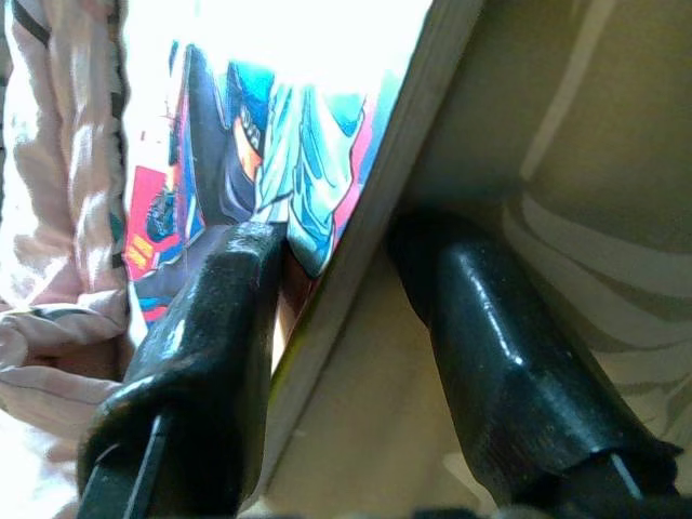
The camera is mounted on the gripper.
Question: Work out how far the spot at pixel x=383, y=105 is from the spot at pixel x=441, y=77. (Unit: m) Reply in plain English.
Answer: About 0.011 m, straight-line.

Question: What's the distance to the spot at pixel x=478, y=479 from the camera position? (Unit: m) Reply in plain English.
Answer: About 0.066 m from the camera.

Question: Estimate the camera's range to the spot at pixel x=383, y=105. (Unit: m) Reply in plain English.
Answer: About 0.076 m.

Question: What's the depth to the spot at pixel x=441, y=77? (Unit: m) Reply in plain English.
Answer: About 0.073 m.

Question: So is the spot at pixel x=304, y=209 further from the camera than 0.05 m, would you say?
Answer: Yep.

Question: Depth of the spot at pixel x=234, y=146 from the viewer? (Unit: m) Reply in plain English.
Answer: 0.151 m, roughly.

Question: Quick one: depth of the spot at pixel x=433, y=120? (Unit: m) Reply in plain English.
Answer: It's about 0.078 m away.

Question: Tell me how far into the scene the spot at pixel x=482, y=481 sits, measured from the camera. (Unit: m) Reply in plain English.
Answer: Looks like 0.065 m.

